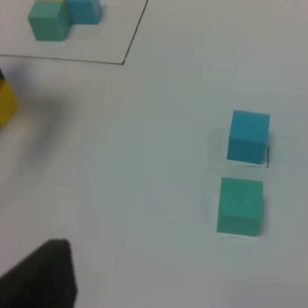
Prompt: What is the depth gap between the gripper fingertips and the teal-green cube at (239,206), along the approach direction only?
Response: 21.3cm

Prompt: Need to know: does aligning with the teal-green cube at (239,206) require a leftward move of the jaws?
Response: Nope

